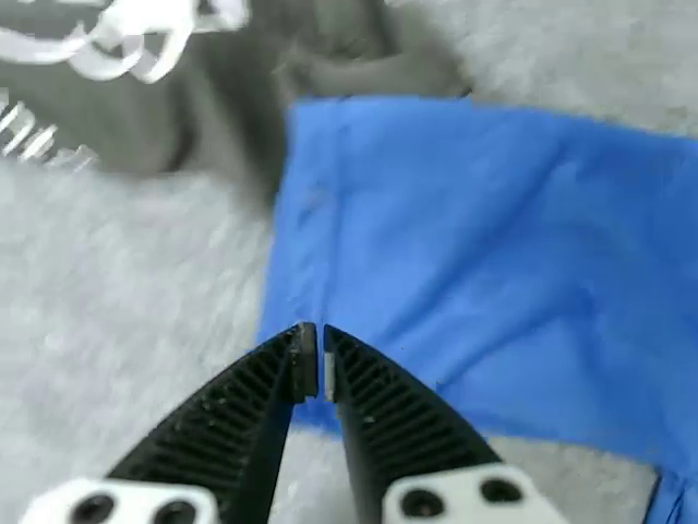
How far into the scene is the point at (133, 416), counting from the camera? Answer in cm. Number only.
24.6
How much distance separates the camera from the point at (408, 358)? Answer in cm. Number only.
22.1
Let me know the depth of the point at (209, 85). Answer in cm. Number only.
21.1
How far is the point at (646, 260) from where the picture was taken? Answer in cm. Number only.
22.7
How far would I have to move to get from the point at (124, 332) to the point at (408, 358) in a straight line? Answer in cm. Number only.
13.5
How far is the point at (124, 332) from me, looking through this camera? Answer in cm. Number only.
23.8
